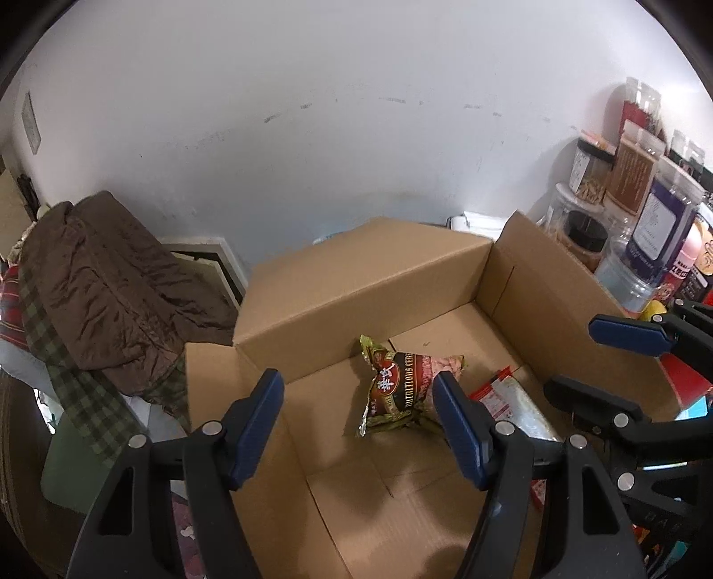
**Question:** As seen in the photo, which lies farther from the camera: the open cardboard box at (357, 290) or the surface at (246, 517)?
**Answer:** the open cardboard box at (357, 290)

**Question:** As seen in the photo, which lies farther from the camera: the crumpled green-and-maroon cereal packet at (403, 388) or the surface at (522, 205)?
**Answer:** the surface at (522, 205)

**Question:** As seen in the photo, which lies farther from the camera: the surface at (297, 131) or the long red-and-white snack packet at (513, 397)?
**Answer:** the surface at (297, 131)

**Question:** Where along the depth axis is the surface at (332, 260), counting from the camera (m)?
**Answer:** 0.287 m

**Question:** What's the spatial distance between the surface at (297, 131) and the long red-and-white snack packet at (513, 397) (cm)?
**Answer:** 45.3 cm

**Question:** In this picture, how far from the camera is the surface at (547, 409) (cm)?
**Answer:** 19.3 cm

